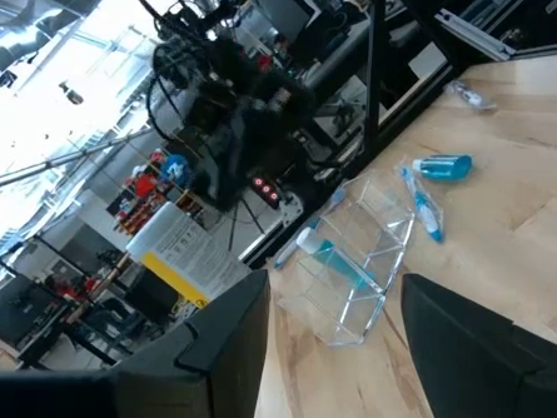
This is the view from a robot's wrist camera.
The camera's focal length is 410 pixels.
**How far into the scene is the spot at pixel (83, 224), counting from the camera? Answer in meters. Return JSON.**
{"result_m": 3.864}

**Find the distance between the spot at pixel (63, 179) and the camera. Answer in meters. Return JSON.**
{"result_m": 3.825}

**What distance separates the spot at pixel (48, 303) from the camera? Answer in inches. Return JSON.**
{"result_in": 121.2}

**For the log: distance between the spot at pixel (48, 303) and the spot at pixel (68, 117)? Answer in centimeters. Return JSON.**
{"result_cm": 169.4}

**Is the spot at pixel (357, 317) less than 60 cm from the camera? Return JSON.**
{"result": true}

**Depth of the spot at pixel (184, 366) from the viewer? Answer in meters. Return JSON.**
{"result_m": 0.060}

